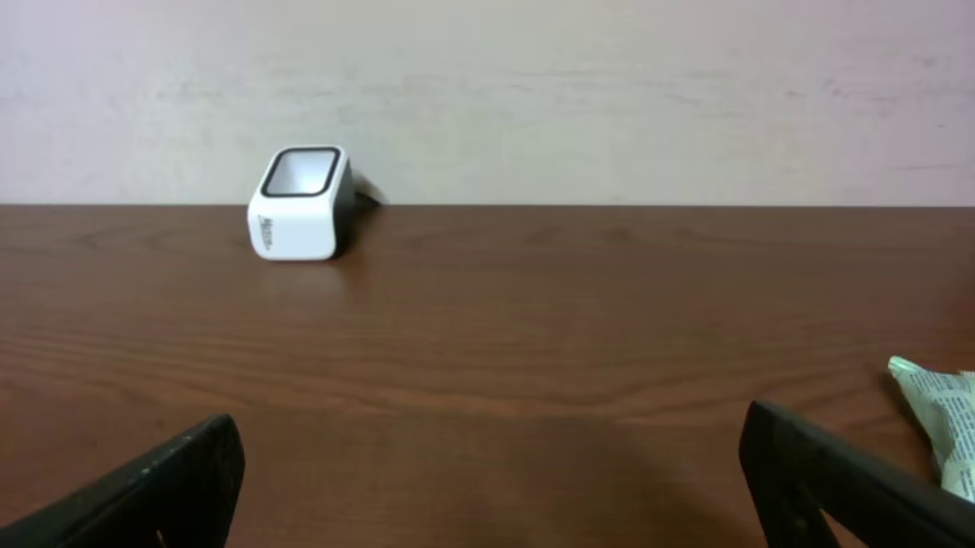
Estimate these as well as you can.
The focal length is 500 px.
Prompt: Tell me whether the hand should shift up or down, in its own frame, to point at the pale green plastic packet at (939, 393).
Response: Down.

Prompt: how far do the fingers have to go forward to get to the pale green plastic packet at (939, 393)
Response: Around 16.4cm.

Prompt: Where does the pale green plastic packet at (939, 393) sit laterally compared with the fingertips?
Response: 26.9cm right.

